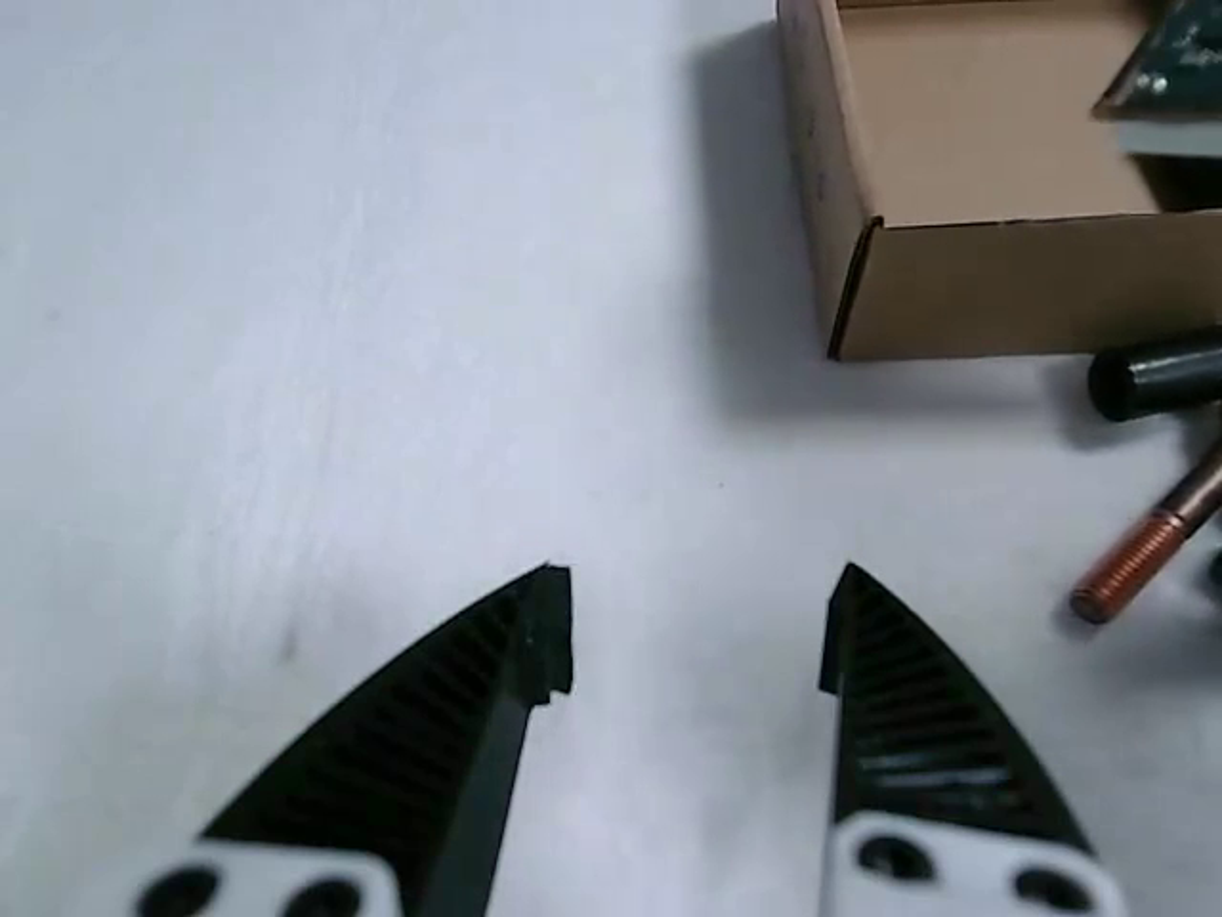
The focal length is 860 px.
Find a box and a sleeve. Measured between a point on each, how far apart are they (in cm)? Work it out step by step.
Box: pixel (993, 287), depth: about 19.9 cm
Sleeve: pixel (1156, 375), depth: about 20.2 cm
Difference across the image: about 4.4 cm
Depth difference = 20.2 - 19.9 = 0.3 cm
Straight-line distance = sqrt(difference across the image^2 + depth difference^2) = sqrt(4.4^2 + 0.3^2) = 4.4 cm
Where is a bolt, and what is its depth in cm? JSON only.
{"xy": [1146, 545], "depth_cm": 19.0}
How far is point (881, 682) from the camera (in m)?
0.10
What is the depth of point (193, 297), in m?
0.25
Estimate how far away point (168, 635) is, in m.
0.20
